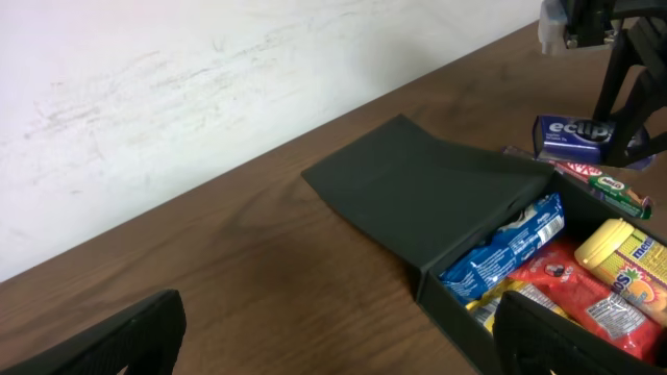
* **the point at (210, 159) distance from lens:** 514 millimeters
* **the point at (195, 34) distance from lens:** 396 millimeters
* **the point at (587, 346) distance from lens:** 63 millimeters
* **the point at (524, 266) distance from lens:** 353 millimeters
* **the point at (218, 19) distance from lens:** 399 millimeters
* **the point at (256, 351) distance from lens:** 361 millimeters
